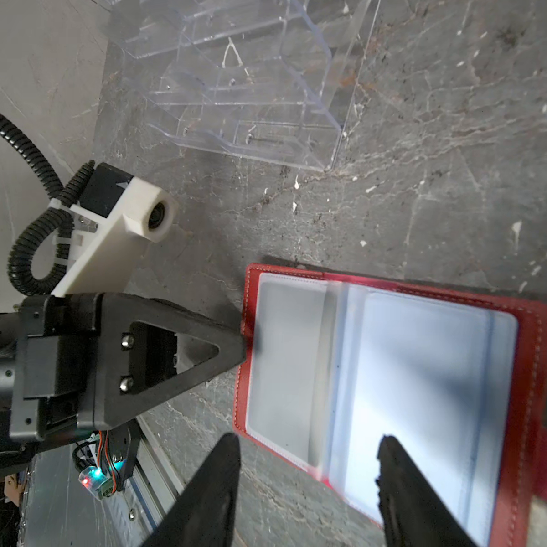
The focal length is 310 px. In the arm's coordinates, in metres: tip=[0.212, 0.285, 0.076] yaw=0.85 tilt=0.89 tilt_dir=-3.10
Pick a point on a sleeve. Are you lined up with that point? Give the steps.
Sleeve: at (421, 369)
Where the gripper would land if lowered vertically: (388, 406)
Offset right in the picture ≈ 0.015 m
Offset up in the picture ≈ 0.017 m
Picture right, in the arm's axes = (cos(yaw), sin(yaw)) = (cos(0.85), sin(0.85)) = (0.660, 0.751)
Picture up, in the arm's axes = (-sin(yaw), cos(yaw)) = (-0.751, 0.660)
Move = offset right × picture right + offset up × picture up = 0.015 × (0.660, 0.751) + 0.017 × (-0.751, 0.660) = (-0.003, 0.022) m
Goal = tip + move = (0.212, 0.285) + (-0.003, 0.022) = (0.209, 0.307) m
Length of the move = √((-0.003)² + 0.022²) = 0.022 m
Lined up (within 0.02 m)? 0.022 ≥ 0.02, so no
